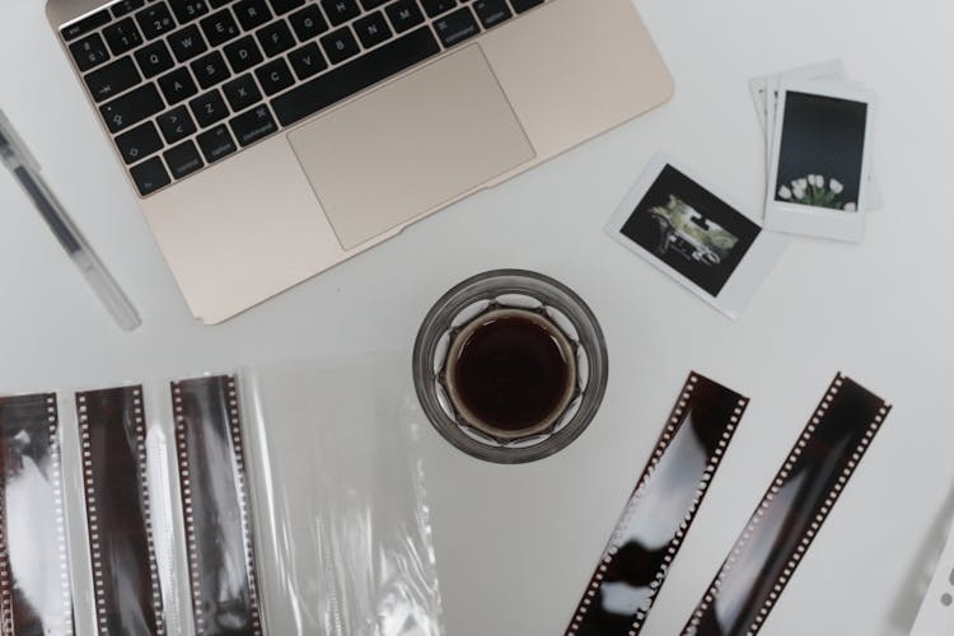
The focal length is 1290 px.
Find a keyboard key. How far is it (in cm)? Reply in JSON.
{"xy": [355, 75], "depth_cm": 66.4}
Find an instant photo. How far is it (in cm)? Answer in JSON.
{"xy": [695, 237], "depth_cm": 69.0}
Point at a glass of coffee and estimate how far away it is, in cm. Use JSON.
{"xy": [510, 366], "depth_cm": 67.6}
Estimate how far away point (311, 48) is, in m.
0.66
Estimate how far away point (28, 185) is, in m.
0.67
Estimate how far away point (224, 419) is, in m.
0.68
